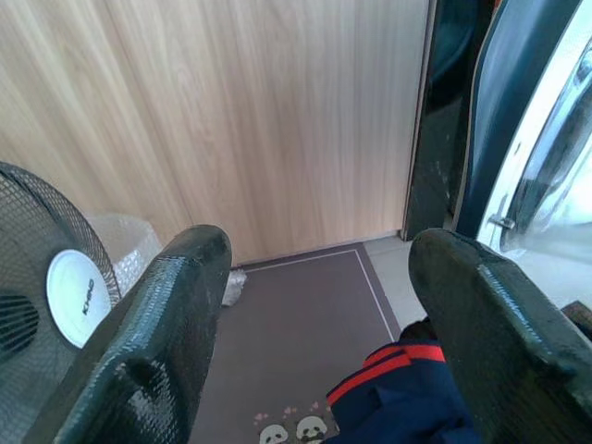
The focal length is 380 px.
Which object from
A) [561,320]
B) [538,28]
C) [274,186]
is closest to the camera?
[561,320]

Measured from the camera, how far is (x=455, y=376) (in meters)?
0.081

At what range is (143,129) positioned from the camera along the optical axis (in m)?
0.609

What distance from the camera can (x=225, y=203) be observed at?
2.414 feet

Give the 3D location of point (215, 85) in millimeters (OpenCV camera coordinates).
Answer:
(-136, -216, 589)

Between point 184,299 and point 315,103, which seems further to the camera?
point 315,103

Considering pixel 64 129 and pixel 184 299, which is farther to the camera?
pixel 64 129

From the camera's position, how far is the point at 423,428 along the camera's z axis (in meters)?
0.312

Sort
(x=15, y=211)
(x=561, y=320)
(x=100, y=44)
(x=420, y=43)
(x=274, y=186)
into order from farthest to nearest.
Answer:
(x=274, y=186) → (x=420, y=43) → (x=100, y=44) → (x=15, y=211) → (x=561, y=320)

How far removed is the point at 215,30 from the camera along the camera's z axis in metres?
0.540

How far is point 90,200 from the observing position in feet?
2.177

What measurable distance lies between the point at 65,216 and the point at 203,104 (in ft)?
0.913

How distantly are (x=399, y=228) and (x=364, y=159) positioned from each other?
227 mm

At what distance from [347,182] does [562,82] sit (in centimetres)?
49.1

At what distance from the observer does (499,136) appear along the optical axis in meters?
0.285

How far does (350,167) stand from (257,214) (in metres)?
0.211

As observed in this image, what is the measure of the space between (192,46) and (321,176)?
1.087ft

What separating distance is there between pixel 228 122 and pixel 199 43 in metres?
0.130

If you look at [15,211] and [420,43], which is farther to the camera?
[420,43]

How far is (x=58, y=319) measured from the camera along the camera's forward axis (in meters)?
0.315

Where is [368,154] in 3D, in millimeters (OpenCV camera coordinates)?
(134, -134, 740)

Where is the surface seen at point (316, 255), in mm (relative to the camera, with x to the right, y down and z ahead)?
(38, 82, 896)

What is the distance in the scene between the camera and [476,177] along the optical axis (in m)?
0.303
